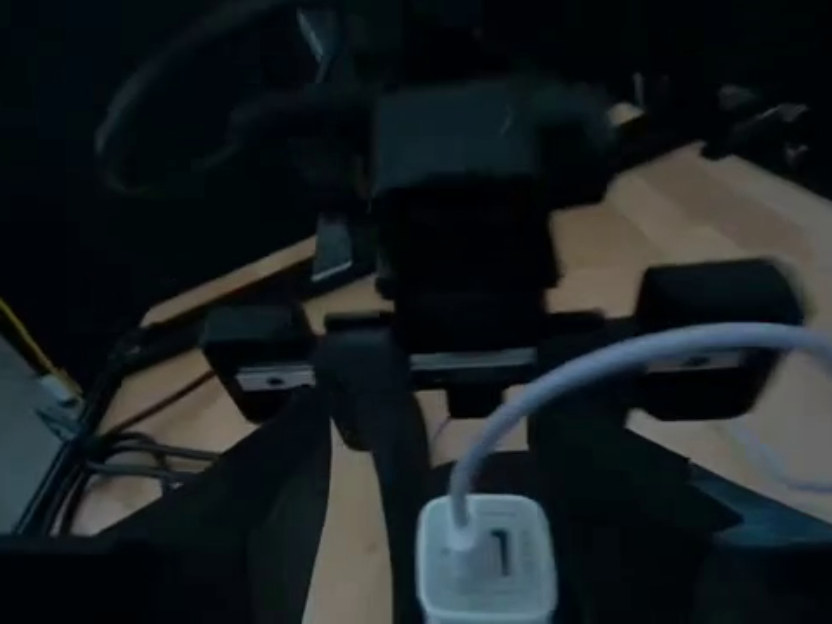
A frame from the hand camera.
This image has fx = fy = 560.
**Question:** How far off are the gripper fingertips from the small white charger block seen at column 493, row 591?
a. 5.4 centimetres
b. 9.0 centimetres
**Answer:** a. 5.4 centimetres

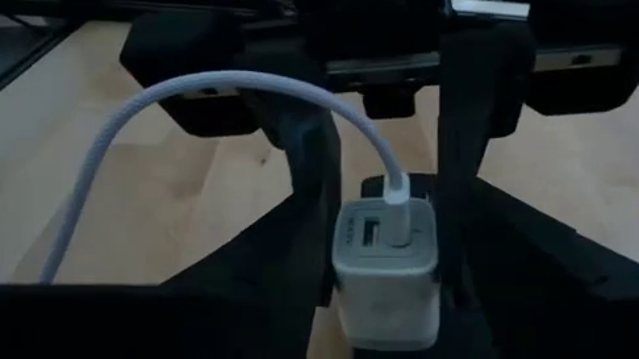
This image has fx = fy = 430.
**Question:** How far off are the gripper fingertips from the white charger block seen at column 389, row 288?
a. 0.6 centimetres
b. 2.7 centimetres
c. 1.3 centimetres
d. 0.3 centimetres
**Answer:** b. 2.7 centimetres

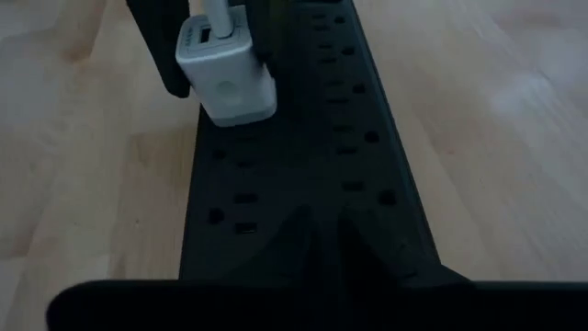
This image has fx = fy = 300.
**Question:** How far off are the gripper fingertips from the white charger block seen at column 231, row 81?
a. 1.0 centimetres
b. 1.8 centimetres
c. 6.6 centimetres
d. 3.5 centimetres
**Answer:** c. 6.6 centimetres

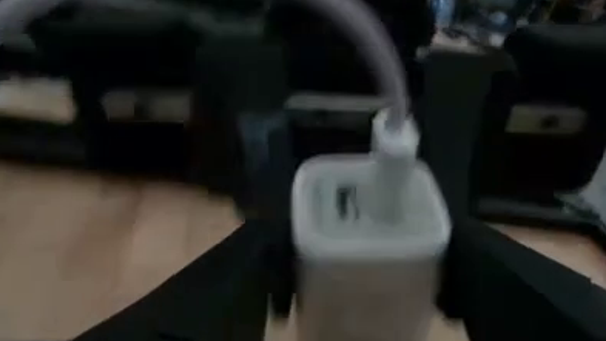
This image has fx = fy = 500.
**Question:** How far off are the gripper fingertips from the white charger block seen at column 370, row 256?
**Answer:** 1.3 centimetres

